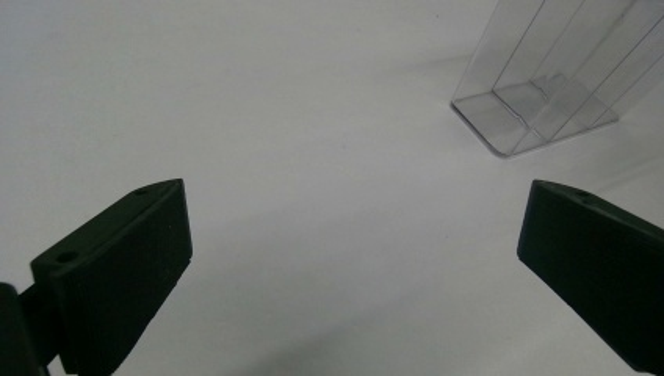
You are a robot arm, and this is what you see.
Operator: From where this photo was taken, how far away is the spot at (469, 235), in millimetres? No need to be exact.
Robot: Around 183 mm
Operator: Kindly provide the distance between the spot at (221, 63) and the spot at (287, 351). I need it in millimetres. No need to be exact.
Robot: Around 199 mm
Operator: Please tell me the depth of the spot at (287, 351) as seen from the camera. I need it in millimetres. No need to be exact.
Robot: Around 139 mm
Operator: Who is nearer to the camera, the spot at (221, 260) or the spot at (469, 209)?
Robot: The spot at (221, 260)
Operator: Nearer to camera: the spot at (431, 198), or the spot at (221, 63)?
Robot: The spot at (431, 198)
